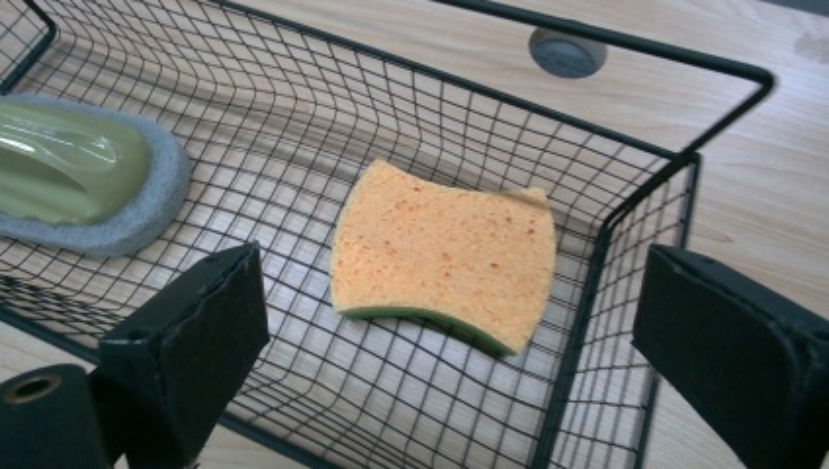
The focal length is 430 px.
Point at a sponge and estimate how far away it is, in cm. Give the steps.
Pixel: (444, 256)
Opposite edges: (332, 239), (552, 278)
Apparent span = sqrt((552 - 332)^2 + (278 - 239)^2) = 223 px
Real span: about 10.0 cm
Depth = focal length * real span / apparent span = 430 * 10.0 / 223 = 19.3 cm
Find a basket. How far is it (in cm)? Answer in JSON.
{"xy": [628, 206], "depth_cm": 20.2}
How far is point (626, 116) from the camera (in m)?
0.25
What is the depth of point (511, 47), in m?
0.27
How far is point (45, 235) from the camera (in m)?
0.21
